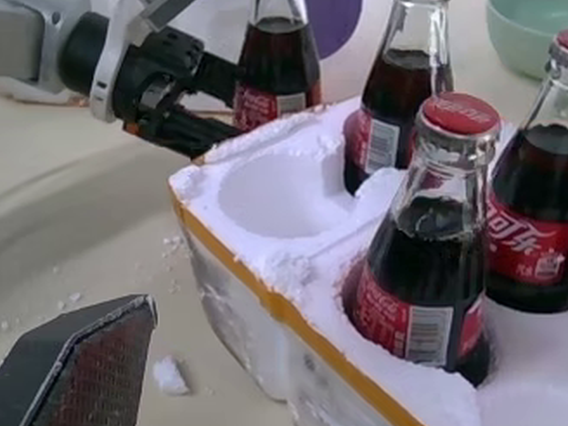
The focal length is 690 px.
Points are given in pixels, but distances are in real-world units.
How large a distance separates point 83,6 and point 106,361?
374 mm

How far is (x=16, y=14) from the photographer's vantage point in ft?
1.274

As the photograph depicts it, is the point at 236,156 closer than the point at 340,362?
No

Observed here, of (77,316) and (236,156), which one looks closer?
(77,316)

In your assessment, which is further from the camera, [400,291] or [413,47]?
[413,47]

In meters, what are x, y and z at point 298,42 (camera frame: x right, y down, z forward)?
(0.008, -0.095, 0.397)

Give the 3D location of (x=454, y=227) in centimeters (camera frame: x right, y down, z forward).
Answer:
(6.0, 0.5, 23.9)

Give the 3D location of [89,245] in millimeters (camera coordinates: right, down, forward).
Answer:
(-132, 22, 464)

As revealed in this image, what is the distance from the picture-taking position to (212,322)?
38.0cm

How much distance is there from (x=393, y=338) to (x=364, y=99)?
149 mm

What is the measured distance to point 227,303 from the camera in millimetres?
334

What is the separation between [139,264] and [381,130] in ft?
0.614

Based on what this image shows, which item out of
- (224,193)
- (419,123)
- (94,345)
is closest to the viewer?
(94,345)

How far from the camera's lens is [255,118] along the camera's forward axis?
0.409 metres

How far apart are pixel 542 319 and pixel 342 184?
128 mm

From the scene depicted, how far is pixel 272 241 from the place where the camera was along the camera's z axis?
0.300 meters

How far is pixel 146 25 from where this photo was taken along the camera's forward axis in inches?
15.69

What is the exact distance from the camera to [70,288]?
1.412ft

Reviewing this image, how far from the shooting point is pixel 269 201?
1.186 ft

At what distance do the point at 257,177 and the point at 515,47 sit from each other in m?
0.366

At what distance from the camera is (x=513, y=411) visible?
270 mm

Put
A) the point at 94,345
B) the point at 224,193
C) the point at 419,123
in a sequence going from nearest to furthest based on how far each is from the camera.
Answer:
1. the point at 94,345
2. the point at 419,123
3. the point at 224,193

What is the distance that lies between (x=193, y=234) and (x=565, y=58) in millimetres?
176
